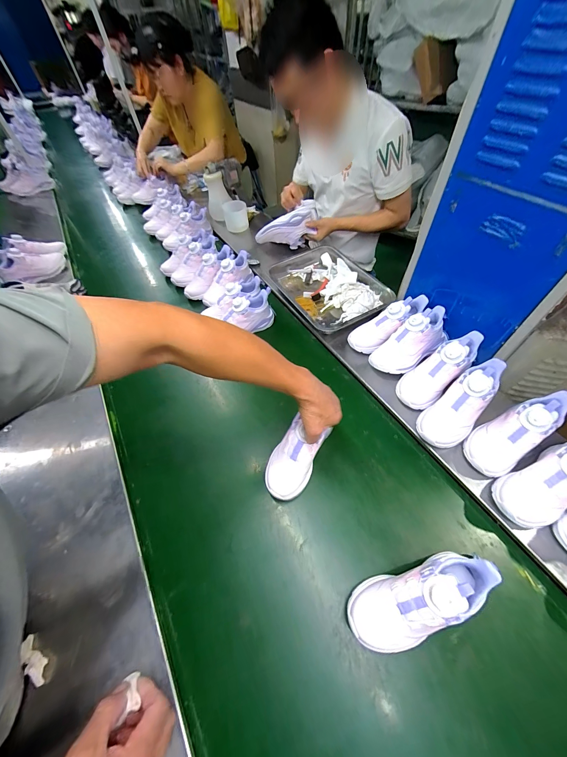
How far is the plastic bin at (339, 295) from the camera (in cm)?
84.4
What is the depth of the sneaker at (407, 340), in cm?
64.2
